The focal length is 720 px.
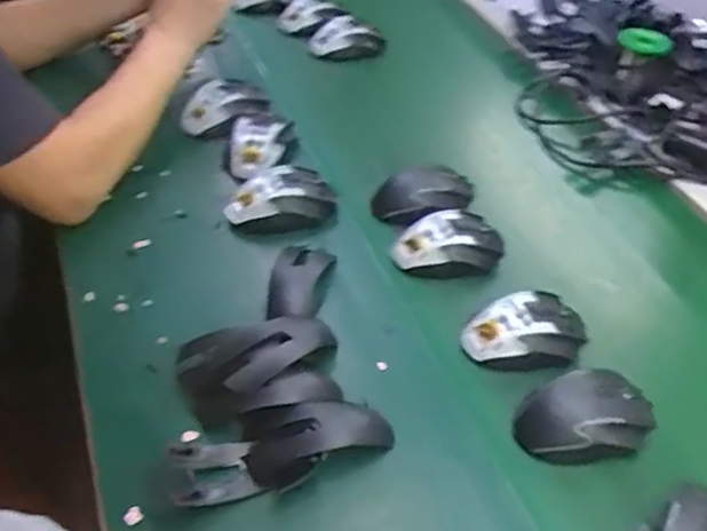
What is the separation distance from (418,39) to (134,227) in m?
0.744

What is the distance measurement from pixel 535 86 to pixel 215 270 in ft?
1.810

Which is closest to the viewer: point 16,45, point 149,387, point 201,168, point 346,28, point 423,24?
point 149,387

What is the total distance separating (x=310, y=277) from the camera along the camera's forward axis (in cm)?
69.2

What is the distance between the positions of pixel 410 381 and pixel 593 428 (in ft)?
0.564

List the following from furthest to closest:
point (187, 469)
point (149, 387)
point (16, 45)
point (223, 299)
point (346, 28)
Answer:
1. point (346, 28)
2. point (16, 45)
3. point (223, 299)
4. point (149, 387)
5. point (187, 469)

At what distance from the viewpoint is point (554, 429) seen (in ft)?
1.917

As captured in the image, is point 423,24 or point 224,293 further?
point 423,24

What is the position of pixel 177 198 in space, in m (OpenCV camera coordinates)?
(-0.197, -0.075, 0.814)

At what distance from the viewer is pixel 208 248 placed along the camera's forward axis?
78.2 centimetres

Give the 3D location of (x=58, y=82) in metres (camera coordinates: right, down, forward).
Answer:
(-0.420, -0.260, 1.031)

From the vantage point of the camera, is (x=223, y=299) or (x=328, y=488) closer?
(x=328, y=488)

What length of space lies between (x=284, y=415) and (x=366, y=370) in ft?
0.410

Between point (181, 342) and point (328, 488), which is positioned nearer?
point (328, 488)

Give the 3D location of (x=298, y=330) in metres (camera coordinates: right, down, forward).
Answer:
(-0.048, 0.056, 0.631)

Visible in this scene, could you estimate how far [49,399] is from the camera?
0.831 meters

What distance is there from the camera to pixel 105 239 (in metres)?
0.754

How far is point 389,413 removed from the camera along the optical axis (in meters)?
0.659

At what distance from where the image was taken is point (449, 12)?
130.3cm

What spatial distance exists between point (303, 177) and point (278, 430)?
327mm

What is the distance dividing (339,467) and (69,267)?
355 mm

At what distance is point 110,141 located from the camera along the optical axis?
68.1 centimetres

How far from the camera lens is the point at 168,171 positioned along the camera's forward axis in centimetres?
84.2
